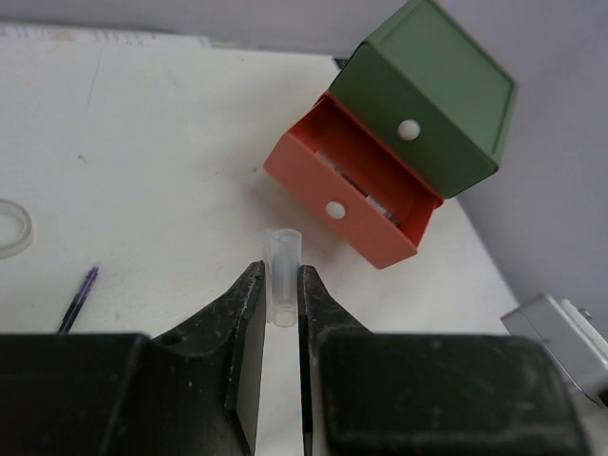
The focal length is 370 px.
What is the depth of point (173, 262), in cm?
40.3
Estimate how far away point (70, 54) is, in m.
0.45
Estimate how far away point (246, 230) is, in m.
0.46
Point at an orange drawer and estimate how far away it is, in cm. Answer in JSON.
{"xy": [313, 165], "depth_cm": 37.6}
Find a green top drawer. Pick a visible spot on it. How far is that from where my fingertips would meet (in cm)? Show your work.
Where the fingertips would meet: pixel (283, 273), depth ≈ 14.9 cm
Green top drawer: pixel (419, 68), depth ≈ 38.1 cm
Forward = object depth − fingertip depth = 38.1 − 14.9 = 23.2 cm
Right of the fingertips ≈ 13.1 cm
Down from the fingertips ≈ -18.4 cm
Distance = √(forward² + right² + down²) = √(23.2² + 13.1² + (-18.4)²) = 32.4 cm
